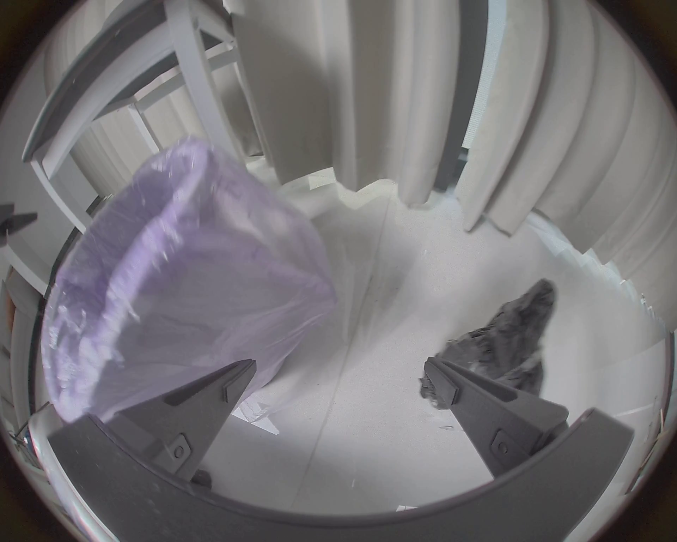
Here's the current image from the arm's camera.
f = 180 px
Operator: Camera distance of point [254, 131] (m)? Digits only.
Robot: 0.466
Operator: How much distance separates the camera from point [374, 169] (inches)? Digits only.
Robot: 14.3
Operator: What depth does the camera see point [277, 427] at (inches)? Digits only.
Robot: 7.6
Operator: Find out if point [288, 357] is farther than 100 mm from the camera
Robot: yes
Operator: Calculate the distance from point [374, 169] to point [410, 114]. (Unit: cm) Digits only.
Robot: 15.3
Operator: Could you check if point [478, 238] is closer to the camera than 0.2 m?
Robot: no
